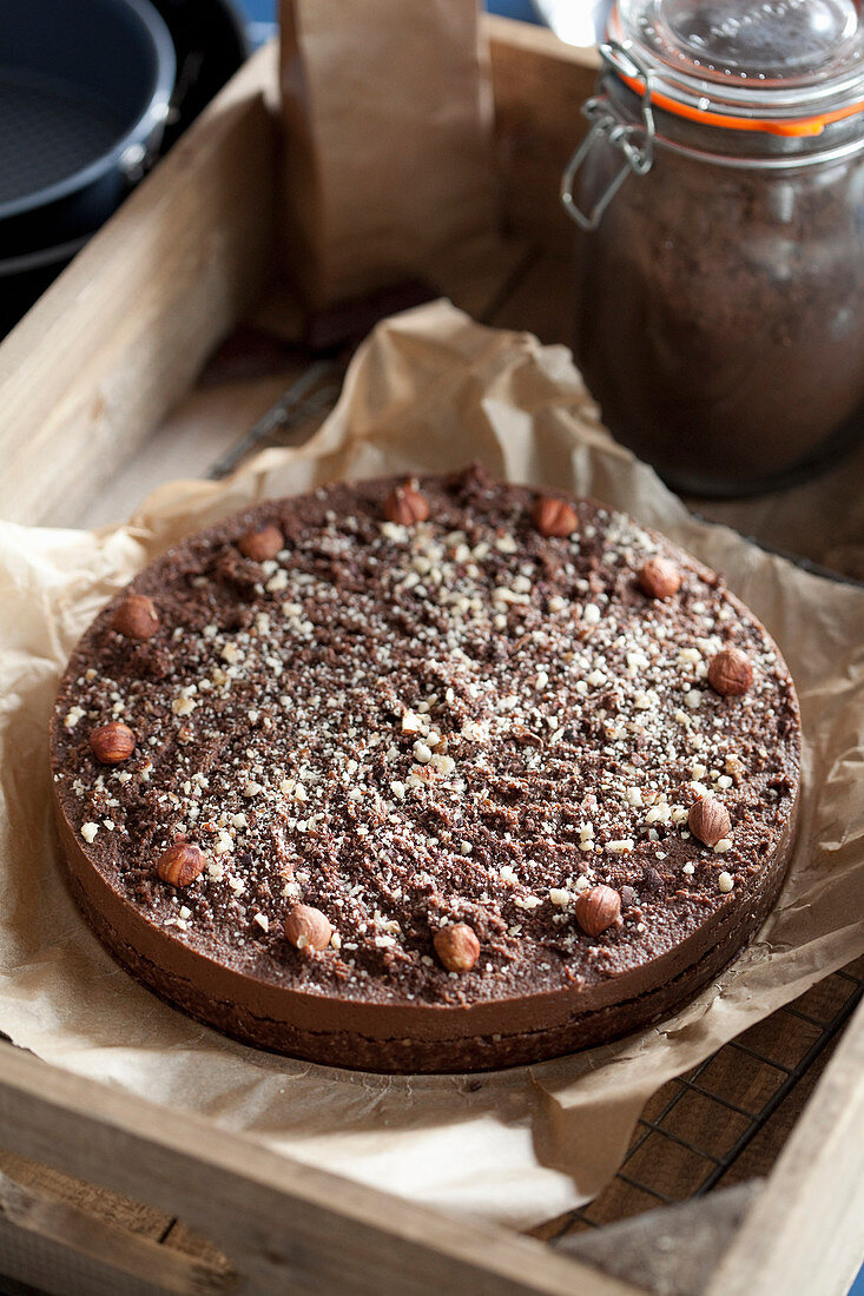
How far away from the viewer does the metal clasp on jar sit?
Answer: 27.2in
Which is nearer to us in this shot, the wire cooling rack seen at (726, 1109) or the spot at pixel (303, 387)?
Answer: the wire cooling rack seen at (726, 1109)
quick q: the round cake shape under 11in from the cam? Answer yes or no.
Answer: no
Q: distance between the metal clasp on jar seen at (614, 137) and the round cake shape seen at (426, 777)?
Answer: 9.0in
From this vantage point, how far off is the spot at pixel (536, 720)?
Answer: 25.2in
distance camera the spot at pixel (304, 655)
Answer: 26.0in
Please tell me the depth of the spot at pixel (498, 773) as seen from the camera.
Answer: 24.8in
